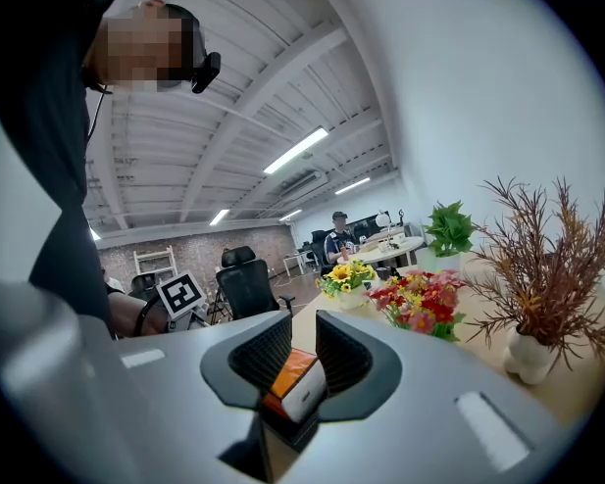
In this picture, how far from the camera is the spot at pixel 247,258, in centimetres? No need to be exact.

around 151 cm

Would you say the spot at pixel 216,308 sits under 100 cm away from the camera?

no

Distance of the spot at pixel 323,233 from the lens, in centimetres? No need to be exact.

around 265 cm

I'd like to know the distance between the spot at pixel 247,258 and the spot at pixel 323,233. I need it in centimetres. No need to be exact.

around 152 cm

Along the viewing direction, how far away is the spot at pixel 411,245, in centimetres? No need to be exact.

around 122 cm

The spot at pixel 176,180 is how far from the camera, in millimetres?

around 2467 mm

